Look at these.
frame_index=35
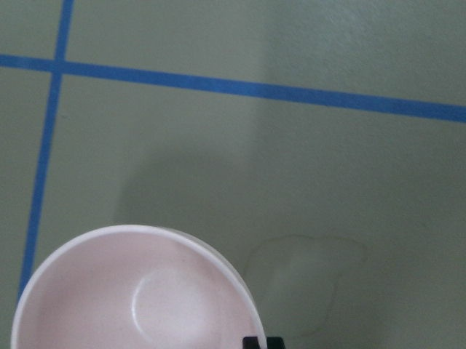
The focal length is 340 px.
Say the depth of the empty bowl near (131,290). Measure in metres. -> That's 0.204m.
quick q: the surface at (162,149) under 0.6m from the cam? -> yes
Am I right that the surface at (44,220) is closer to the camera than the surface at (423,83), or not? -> no
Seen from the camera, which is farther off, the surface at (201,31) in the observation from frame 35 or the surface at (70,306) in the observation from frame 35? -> That's the surface at (201,31) in the observation from frame 35.
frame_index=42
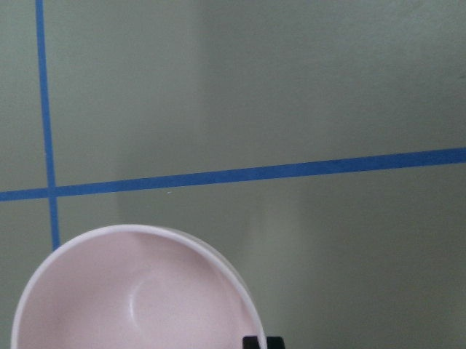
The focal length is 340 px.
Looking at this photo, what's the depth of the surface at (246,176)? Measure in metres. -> The surface at (246,176) sits about 0.269m away.
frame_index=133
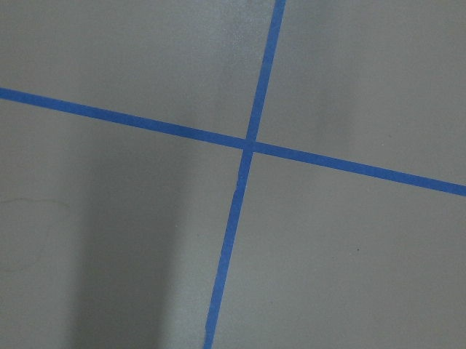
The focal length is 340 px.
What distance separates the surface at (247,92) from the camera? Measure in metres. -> Looks like 0.320m.
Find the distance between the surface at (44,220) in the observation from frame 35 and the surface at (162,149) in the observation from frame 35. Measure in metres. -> I get 0.111m.
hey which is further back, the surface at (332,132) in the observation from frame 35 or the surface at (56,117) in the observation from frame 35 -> The surface at (56,117) in the observation from frame 35, it's more distant.
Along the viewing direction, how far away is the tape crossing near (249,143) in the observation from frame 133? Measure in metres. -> Close to 0.321m.
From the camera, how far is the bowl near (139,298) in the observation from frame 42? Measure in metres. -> Close to 0.203m.
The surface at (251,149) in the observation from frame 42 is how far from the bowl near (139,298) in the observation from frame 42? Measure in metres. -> My estimate is 0.135m.
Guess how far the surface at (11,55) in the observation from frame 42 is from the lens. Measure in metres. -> The depth is 0.355m.
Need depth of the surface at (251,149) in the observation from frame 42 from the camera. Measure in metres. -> Its depth is about 0.268m.
